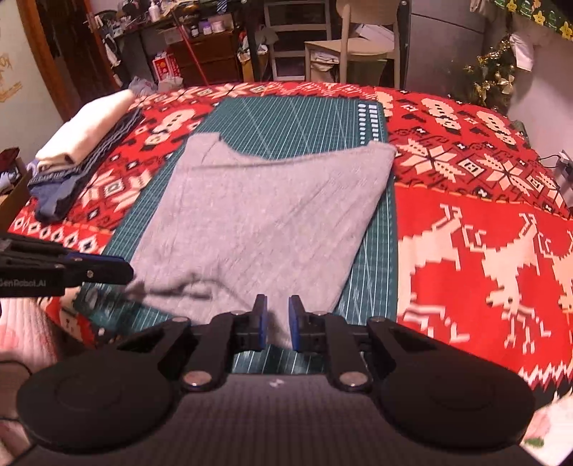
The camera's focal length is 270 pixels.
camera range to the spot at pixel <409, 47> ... 44 inches
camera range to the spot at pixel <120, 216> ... 12 inches
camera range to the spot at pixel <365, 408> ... 2 inches
